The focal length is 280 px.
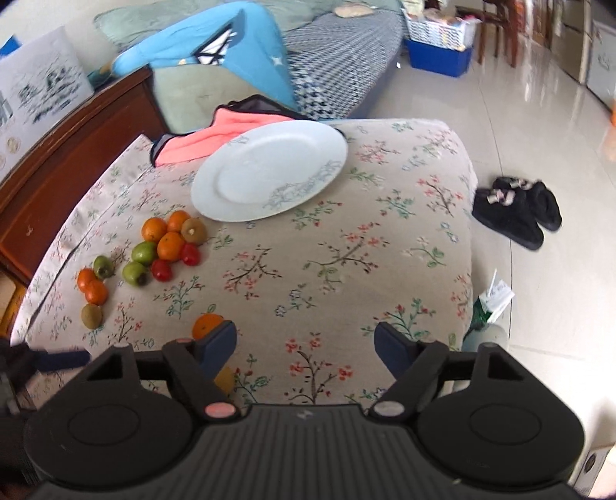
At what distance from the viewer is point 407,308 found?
0.698ft

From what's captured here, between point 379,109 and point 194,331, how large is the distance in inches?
47.27

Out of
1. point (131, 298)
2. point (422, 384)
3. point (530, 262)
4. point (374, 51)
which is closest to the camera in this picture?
point (422, 384)

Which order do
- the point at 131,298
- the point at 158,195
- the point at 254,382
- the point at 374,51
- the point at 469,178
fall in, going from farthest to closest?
1. the point at 374,51
2. the point at 158,195
3. the point at 469,178
4. the point at 131,298
5. the point at 254,382

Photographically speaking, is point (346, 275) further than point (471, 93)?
No

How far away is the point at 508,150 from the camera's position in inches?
31.22

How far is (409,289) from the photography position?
0.223 metres

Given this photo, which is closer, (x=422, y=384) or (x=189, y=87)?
(x=422, y=384)

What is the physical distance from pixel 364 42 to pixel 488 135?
0.585 meters

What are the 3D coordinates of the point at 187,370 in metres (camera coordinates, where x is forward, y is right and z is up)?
(0.071, -0.033, -0.031)

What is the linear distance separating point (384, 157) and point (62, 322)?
1.560 ft

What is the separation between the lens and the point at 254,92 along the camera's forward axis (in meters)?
0.435

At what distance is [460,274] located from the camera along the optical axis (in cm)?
22.4

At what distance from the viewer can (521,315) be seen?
0.471m

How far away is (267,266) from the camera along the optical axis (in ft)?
0.853

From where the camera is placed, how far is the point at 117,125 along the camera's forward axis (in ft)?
1.432

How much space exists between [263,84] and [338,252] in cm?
34.8

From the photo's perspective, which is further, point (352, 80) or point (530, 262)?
point (352, 80)

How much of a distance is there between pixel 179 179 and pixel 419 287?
14.57 inches

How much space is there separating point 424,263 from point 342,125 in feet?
0.899

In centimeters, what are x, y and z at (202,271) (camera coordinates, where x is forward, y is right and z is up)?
(27.2, -10.0, -1.2)

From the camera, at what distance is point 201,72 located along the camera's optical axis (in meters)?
0.428

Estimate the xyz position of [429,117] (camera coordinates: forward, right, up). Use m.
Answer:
(0.994, 0.515, 0.579)
